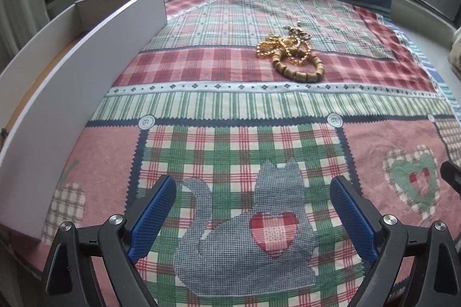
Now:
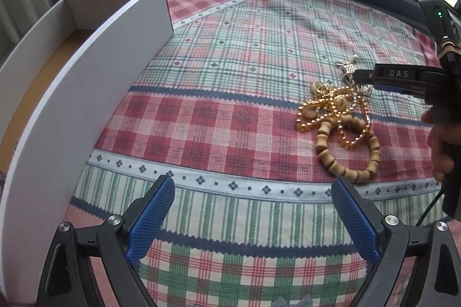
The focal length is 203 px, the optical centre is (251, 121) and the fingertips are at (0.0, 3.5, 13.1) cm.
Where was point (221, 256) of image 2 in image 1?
[213, 129]
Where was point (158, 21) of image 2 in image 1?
[157, 11]
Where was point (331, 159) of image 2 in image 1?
[283, 66]
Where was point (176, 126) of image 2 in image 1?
[176, 63]
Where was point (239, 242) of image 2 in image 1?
[226, 118]
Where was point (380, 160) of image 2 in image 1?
[325, 70]
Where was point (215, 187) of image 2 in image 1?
[205, 88]
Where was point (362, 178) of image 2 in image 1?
[311, 78]
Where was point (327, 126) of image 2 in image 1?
[279, 52]
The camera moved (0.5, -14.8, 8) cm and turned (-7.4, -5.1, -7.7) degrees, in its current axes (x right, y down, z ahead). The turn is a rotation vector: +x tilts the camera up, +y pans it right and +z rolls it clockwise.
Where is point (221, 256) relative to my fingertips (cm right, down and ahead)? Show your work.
Same point in image 1: (213, 129)
Lens distortion: too large to triangulate
Depth ≈ 15.3 cm
Right of the camera ≈ -2.7 cm
Down from the camera ≈ 12.2 cm
Offset = (right, down, depth) − fingertips = (-2.7, 12.2, 15.3) − (0.0, 3.5, 13.1) = (-2.7, 8.7, 2.2) cm
Would the fingertips close on that exact spot? no
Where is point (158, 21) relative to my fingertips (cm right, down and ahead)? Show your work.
Same point in image 1: (157, 11)
Lens distortion: too large to triangulate
Depth ≈ 23.5 cm
Right of the camera ≈ -12.9 cm
Down from the camera ≈ -13.9 cm
Offset = (right, down, depth) − fingertips = (-12.9, -13.9, 23.5) − (0.0, 3.5, 13.1) = (-12.9, -17.4, 10.4) cm
Would the fingertips close on that exact spot? no
